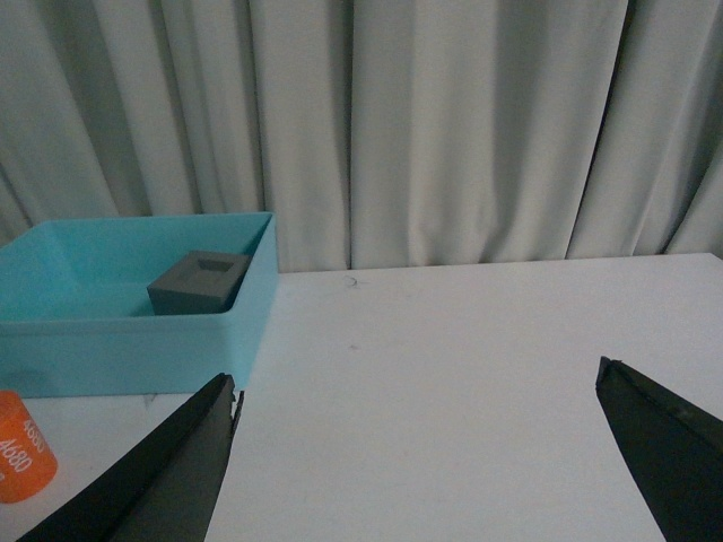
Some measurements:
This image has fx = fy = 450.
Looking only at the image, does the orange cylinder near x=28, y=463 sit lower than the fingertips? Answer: Yes.
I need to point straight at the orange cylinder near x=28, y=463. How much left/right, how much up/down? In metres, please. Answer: Translate 0.271 m left and 0.233 m down.
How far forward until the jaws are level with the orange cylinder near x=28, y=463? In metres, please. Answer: About 0.153 m along the axis.
